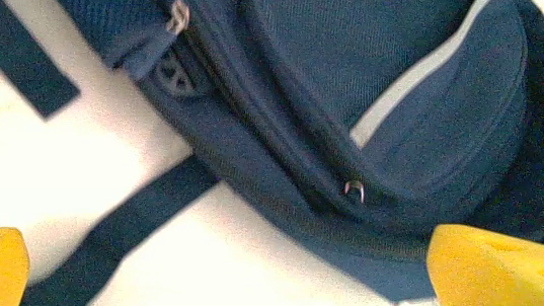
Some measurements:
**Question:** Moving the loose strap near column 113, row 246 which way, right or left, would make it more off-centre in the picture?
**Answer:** left

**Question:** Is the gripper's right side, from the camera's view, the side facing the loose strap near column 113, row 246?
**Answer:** no

